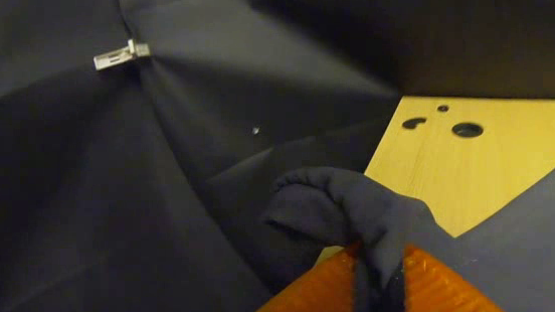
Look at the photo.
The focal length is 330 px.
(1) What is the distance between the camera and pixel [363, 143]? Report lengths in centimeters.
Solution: 67.7 centimetres
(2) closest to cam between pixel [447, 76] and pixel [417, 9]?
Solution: pixel [417, 9]
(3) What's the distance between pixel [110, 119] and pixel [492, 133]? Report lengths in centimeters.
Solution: 62.8 centimetres
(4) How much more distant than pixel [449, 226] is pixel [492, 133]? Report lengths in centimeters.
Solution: 11.8 centimetres
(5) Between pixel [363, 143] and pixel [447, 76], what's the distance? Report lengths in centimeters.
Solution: 24.4 centimetres
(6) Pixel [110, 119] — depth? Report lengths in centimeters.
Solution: 48.8 centimetres
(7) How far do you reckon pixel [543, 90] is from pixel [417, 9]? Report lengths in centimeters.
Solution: 30.9 centimetres
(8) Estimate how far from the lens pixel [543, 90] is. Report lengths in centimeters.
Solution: 43.6 centimetres
